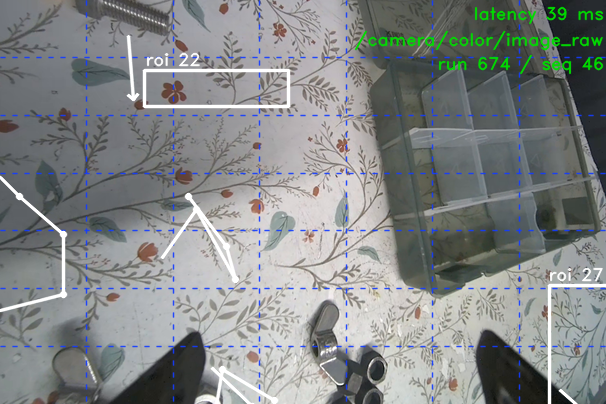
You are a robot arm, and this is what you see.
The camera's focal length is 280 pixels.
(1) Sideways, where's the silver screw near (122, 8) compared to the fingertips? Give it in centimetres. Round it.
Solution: 15 centimetres to the left
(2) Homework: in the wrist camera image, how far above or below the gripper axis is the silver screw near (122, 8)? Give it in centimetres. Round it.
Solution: 11 centimetres up
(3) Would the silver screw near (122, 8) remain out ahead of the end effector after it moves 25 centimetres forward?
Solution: no
